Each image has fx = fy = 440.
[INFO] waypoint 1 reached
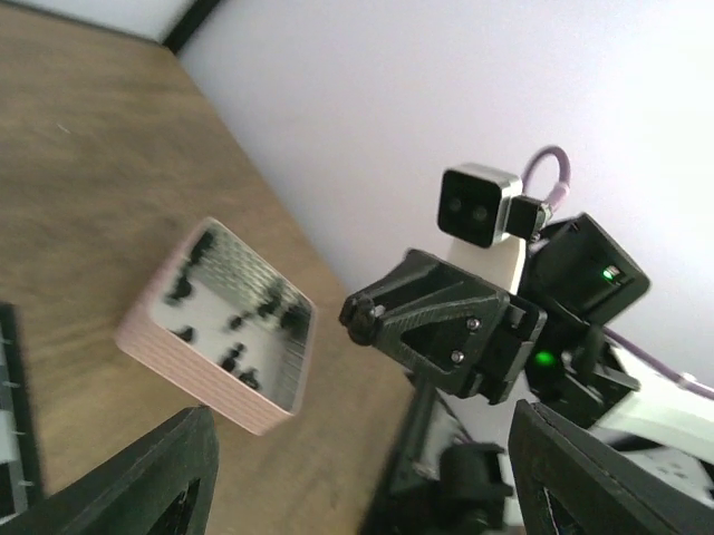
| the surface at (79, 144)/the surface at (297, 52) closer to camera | surface at (79, 144) |
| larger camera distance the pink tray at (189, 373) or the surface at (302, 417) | surface at (302, 417) |
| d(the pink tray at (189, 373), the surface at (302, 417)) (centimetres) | 16.3 |
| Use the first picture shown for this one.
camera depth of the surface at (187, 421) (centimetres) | 8.1 |
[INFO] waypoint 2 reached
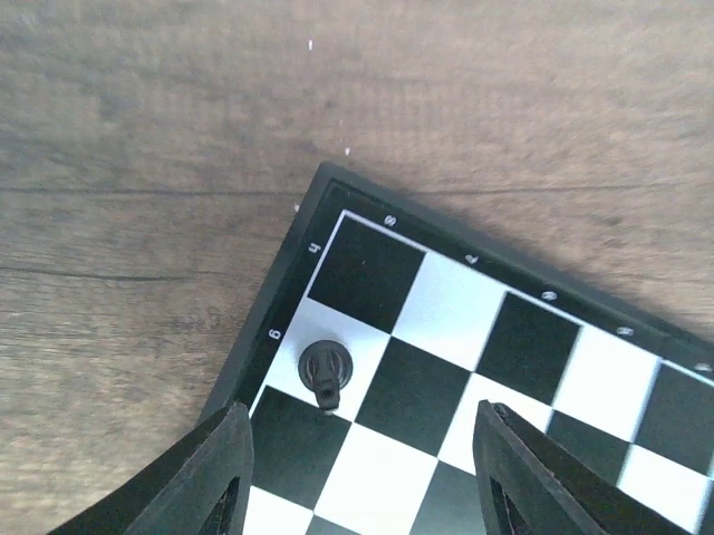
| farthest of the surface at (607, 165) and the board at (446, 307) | surface at (607, 165) |
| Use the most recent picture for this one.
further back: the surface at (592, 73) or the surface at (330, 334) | surface at (592, 73) |
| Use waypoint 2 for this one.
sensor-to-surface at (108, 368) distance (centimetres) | 15.5 |
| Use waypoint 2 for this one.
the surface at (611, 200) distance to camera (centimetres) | 18.0 |
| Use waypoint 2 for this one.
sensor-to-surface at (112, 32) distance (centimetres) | 16.6 |
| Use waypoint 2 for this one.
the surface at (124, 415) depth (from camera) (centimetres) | 15.4 |
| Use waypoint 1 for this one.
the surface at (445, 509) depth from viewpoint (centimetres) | 45.1 |
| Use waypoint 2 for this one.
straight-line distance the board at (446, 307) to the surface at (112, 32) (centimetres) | 16.4 |
